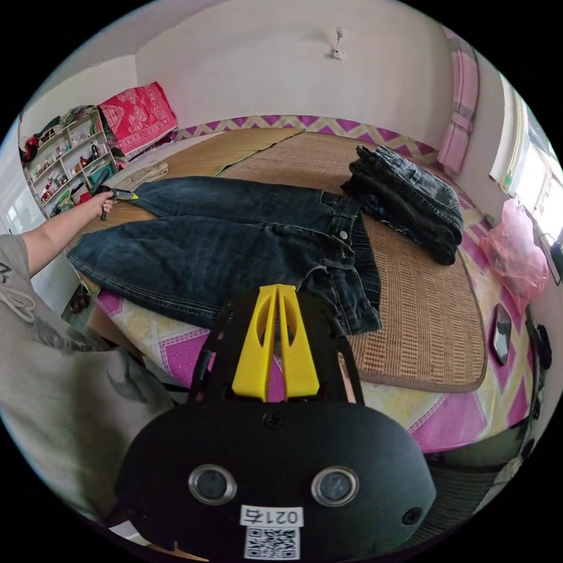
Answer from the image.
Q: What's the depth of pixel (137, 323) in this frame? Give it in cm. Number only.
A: 31.5
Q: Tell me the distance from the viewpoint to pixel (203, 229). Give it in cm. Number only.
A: 43.5
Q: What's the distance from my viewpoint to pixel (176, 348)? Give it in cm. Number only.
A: 29.1
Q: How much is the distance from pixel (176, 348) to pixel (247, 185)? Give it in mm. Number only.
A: 600
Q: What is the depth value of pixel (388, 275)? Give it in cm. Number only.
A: 37.6
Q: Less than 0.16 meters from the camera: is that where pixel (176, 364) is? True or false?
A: false
